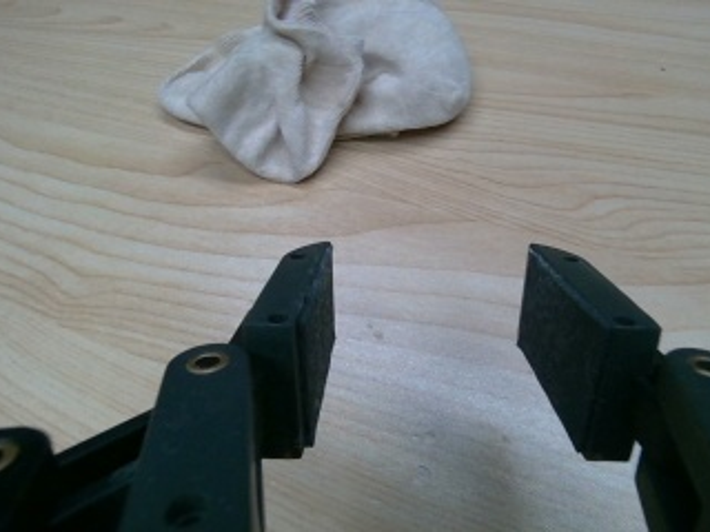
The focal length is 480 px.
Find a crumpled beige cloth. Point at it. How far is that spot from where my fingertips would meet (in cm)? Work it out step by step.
Where the fingertips would meet: pixel (427, 293), depth ≈ 11.2 cm
Crumpled beige cloth: pixel (325, 85), depth ≈ 19.3 cm
Forward = object depth - fingertip depth = 19.3 - 11.2 = 8.1 cm
Right of the fingertips ≈ -3.5 cm
Down from the fingertips ≈ -7.9 cm
Straight-line distance = √(forward² + right² + down²) = √(8.1² + (-3.5)² + (-7.9)²) = 11.8 cm
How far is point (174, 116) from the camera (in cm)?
22.4
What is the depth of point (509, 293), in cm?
15.3
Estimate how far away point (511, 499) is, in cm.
11.7
